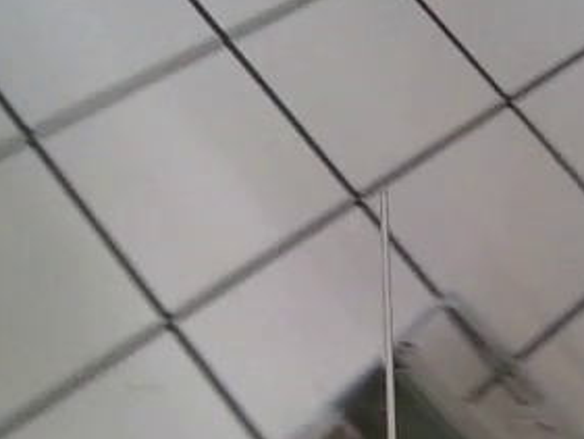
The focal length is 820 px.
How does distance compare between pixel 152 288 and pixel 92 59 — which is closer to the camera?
pixel 152 288

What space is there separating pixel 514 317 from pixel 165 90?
185mm

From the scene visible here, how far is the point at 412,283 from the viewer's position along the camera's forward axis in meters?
0.35

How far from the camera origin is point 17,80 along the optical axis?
36.9 centimetres

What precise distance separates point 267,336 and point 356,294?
43 millimetres

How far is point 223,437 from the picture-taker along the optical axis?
31.3 centimetres

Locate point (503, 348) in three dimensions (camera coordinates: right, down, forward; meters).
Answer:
(0.092, 0.056, 0.345)

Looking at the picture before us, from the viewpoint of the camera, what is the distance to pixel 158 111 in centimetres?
37.2

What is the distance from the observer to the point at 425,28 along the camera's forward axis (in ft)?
1.37

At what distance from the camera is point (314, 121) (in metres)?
0.38

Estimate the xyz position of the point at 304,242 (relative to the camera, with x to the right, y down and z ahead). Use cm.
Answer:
(0.6, 1.0, 35.5)

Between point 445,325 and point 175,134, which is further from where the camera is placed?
point 175,134

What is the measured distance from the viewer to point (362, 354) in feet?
1.10

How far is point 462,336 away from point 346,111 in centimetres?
11.8

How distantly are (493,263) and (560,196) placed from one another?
53 millimetres

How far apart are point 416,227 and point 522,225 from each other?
0.05 meters

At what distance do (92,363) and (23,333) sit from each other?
0.03 meters

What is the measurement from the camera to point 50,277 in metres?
0.33

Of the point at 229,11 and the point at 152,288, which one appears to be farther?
the point at 229,11

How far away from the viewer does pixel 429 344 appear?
1.120 feet

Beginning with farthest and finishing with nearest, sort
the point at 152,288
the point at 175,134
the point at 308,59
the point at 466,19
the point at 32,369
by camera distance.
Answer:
the point at 466,19 → the point at 308,59 → the point at 175,134 → the point at 152,288 → the point at 32,369

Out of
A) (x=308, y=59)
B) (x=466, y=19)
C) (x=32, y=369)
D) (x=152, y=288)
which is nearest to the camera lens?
(x=32, y=369)

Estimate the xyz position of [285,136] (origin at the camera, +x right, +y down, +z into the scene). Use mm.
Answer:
(-2, -37, 376)
